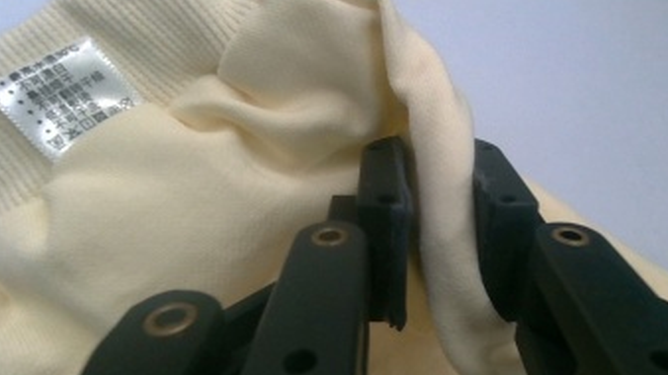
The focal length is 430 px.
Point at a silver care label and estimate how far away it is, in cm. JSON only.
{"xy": [62, 97], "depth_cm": 13.6}
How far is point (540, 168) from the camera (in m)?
0.208
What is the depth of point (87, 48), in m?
0.144
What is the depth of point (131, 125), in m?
0.131
